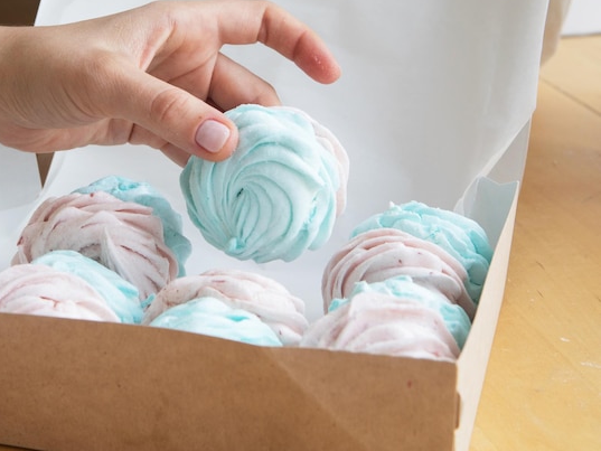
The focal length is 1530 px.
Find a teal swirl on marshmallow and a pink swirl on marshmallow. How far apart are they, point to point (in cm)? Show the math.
Teal swirl on marshmallow: pixel (270, 187), depth: about 59.7 cm
Pink swirl on marshmallow: pixel (102, 237), depth: about 61.3 cm
Difference across the image: about 7.0 cm
Depth difference = 61.3 - 59.7 = 1.6 cm
Straight-line distance = sqrt(difference across the image^2 + depth difference^2) = sqrt(7.0^2 + 1.6^2) = 7.2 cm
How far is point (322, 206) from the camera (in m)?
0.614
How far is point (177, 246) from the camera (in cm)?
65.1
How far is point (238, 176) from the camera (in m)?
0.601
